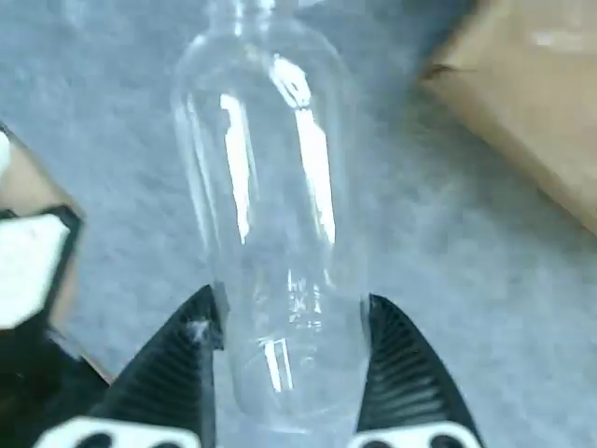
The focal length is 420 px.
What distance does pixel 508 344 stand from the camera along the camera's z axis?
22.5 cm

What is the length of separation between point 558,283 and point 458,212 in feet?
0.215

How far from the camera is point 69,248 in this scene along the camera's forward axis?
210 mm

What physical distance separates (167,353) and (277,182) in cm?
9.7

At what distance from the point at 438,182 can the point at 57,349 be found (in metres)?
0.214

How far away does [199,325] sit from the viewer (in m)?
0.101

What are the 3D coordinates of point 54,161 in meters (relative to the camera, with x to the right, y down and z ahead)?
(-0.123, -0.030, 0.204)

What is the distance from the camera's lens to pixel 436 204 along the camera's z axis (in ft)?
0.682

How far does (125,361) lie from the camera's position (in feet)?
0.745

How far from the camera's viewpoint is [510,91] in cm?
19.4

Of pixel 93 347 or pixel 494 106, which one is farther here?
pixel 93 347

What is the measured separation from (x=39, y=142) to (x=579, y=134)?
257 mm

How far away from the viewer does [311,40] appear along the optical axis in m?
0.187

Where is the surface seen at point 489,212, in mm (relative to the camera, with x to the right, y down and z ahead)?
(89, -6, 208)

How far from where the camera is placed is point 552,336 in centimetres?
22.4

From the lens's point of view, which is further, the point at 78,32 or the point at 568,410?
the point at 568,410

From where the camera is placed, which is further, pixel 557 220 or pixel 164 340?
pixel 557 220

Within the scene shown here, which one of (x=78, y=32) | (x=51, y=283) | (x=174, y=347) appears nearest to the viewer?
(x=174, y=347)

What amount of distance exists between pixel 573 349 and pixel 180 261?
8.38 inches

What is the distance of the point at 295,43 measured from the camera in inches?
7.15

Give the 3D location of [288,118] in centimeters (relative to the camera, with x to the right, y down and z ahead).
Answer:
(-0.8, -4.4, 17.4)

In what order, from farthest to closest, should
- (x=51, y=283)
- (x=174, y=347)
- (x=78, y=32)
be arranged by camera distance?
(x=51, y=283), (x=78, y=32), (x=174, y=347)

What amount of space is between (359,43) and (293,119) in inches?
1.98
